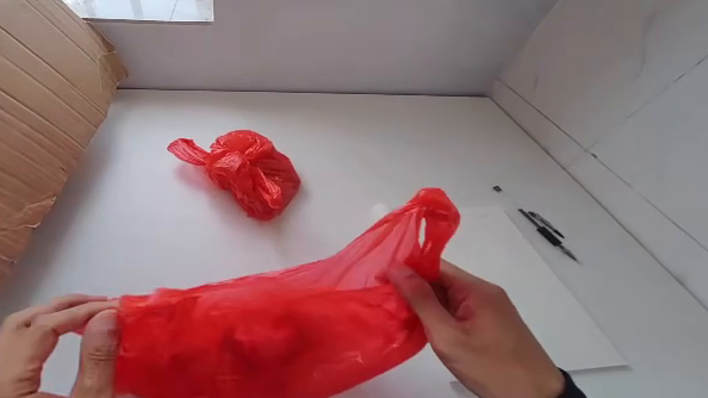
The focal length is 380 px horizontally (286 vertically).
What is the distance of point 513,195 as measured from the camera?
0.58 metres

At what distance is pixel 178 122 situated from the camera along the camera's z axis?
0.53 meters

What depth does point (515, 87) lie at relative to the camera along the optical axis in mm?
719

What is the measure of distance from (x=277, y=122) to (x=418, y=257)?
37.3 centimetres

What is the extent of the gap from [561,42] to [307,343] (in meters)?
0.64

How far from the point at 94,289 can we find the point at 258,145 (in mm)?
315

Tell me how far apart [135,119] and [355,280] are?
0.45m

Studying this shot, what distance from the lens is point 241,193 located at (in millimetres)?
406

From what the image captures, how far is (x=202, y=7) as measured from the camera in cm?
50.5

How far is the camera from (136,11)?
55.1 cm

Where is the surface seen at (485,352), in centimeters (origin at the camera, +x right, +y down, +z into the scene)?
(7.1, 11.4, 27.0)

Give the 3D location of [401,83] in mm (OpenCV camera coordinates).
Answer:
(87, -275, 679)

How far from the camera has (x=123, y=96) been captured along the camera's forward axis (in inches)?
20.24

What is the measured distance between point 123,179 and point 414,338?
1.366 feet

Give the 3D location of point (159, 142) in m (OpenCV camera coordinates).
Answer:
(-0.282, -0.104, 0.496)

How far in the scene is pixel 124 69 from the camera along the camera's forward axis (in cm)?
48.2

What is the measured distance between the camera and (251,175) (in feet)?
1.32
